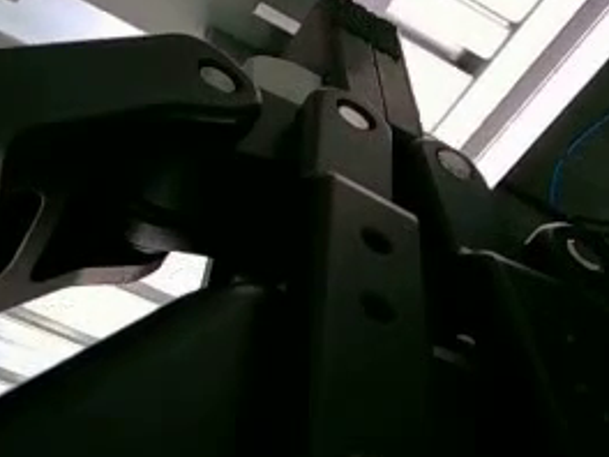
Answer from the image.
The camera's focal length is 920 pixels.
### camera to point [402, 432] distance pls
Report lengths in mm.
76 mm

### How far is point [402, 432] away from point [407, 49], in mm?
263 mm

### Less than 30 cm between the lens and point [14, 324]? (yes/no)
No

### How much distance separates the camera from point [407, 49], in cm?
32.4 cm

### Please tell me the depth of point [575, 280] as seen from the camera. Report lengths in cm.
11.8 cm

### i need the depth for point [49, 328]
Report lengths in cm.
40.4 cm

